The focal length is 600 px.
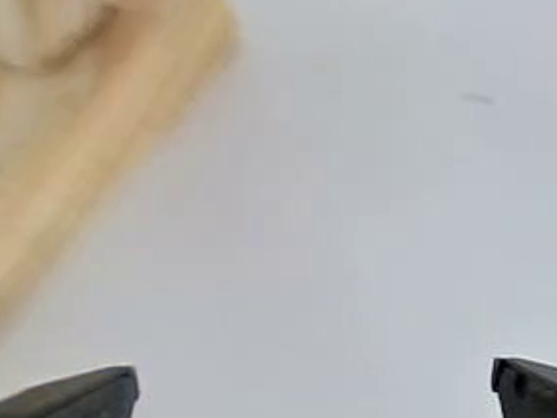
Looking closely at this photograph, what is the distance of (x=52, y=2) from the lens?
22.0cm

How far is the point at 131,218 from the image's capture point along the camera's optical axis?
0.638ft

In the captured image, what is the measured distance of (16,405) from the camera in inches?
3.00

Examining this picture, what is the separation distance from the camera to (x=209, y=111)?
0.742 ft

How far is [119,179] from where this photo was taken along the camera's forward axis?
20.8 cm

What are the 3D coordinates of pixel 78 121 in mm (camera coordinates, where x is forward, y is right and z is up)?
(202, -62, 26)

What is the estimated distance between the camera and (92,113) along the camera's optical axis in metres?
0.204

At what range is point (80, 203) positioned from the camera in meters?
0.198

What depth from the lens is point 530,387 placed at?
82mm

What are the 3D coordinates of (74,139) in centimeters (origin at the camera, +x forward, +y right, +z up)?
(19.7, -6.2, 2.0)

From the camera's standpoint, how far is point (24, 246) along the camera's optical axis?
183 mm

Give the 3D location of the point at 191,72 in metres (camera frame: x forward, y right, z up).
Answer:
(0.236, -0.031, 0.048)
